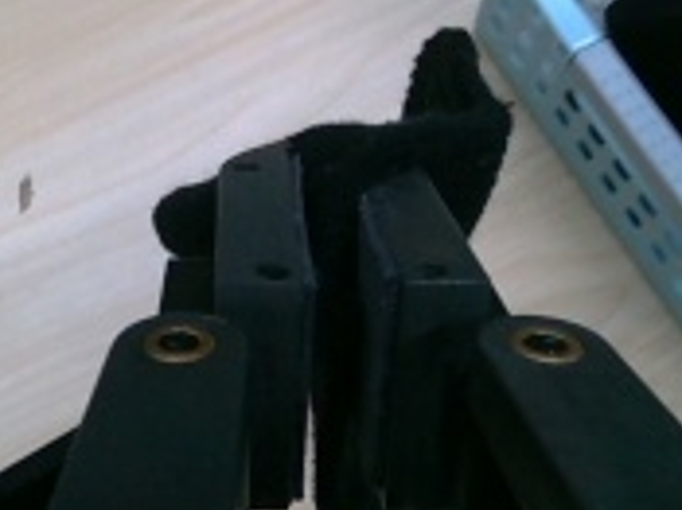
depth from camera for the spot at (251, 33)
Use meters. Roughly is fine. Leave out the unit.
0.35
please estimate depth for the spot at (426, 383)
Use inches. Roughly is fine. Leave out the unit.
3
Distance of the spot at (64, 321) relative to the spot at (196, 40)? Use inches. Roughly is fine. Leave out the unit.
5
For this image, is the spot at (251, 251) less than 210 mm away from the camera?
yes
